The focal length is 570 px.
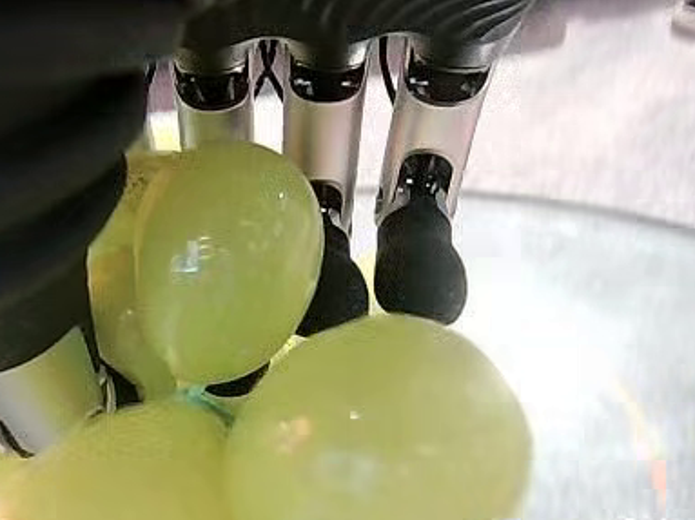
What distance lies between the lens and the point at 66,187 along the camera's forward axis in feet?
0.193

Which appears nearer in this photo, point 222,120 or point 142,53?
point 142,53

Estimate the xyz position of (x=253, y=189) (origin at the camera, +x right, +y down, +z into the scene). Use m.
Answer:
(-0.014, -0.010, 0.086)

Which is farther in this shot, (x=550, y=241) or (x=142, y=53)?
(x=550, y=241)

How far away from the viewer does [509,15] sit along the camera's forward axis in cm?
10.1

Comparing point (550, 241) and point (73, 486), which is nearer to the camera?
point (73, 486)

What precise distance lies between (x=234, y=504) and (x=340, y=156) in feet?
0.267

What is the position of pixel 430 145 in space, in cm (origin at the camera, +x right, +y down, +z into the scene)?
(1.7, -2.3, 13.1)

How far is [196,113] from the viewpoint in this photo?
0.399 ft

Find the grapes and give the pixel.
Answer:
(254, 499)

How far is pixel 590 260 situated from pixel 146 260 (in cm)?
20.3

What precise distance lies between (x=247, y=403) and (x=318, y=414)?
0.013 m

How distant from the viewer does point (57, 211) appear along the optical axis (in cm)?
6.1

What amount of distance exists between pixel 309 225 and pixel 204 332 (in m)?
0.024

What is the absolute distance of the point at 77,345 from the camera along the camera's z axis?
0.077 meters

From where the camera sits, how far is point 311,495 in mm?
75

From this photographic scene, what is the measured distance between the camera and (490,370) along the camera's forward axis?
0.311ft

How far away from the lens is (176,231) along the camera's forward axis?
0.083 meters
